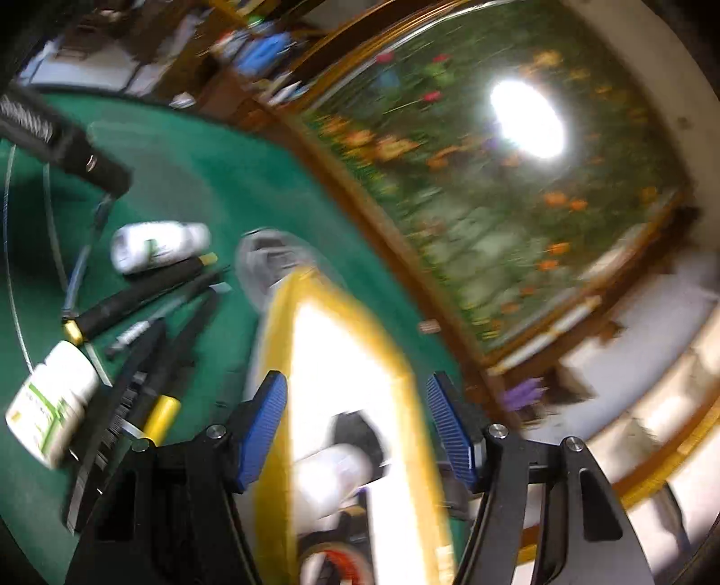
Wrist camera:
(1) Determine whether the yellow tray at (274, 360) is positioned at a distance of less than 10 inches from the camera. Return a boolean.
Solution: True
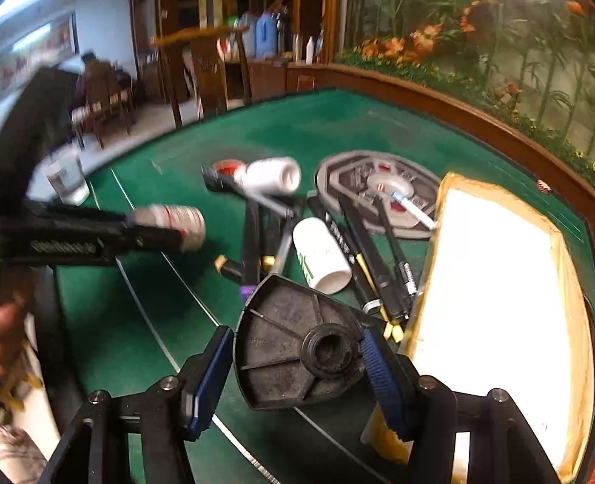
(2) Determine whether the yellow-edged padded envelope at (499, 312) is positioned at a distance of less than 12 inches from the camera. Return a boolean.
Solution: True
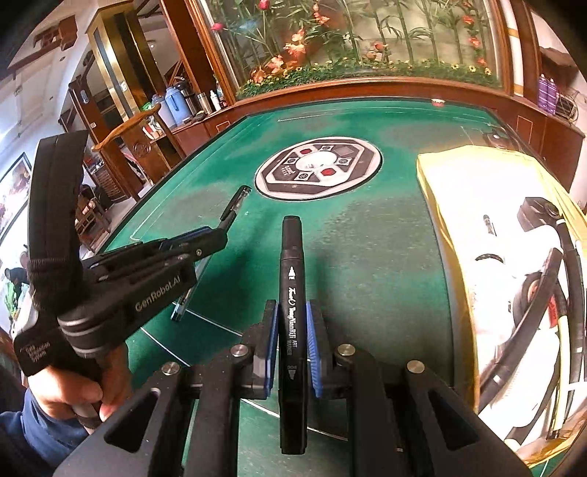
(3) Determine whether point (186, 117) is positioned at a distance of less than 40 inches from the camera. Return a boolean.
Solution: False
